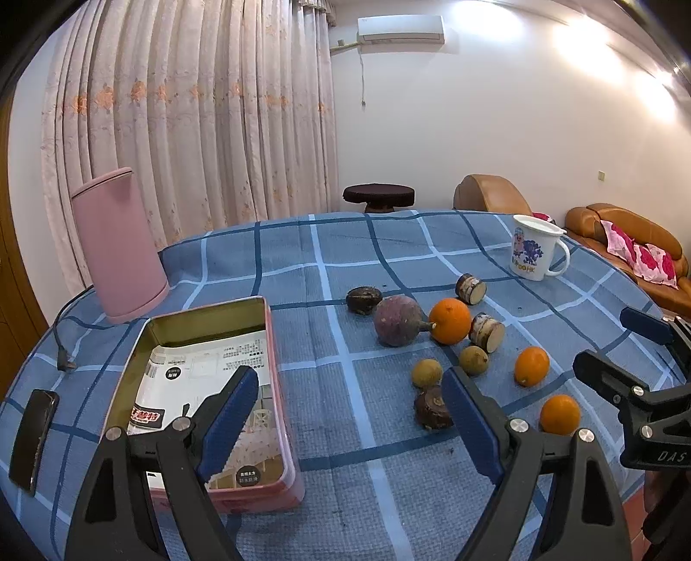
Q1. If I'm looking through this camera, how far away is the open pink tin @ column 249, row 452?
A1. 6.5 inches

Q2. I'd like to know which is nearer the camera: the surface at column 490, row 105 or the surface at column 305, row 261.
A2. the surface at column 305, row 261

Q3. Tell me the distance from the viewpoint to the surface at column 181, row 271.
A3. 16.7 inches

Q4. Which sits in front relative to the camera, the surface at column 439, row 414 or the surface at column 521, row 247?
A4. the surface at column 439, row 414

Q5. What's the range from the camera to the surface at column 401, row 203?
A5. 82.5 inches

